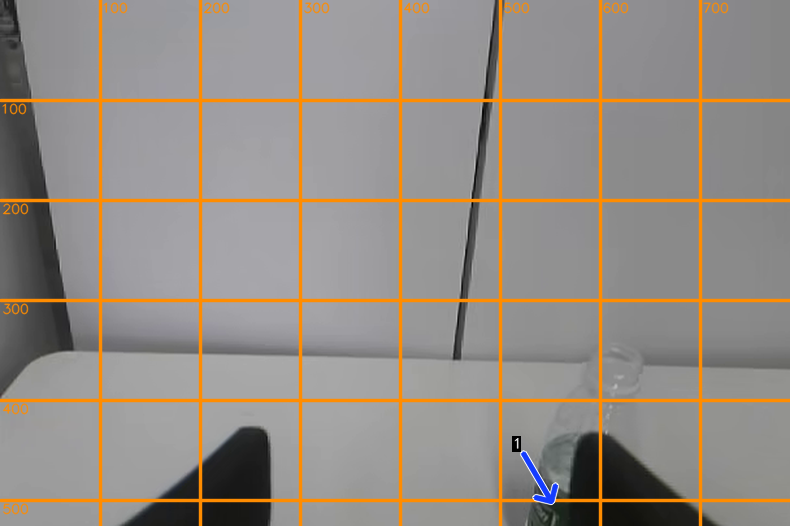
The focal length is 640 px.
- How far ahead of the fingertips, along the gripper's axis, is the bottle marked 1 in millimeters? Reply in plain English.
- About 223 mm.
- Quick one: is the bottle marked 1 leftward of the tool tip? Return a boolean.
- false
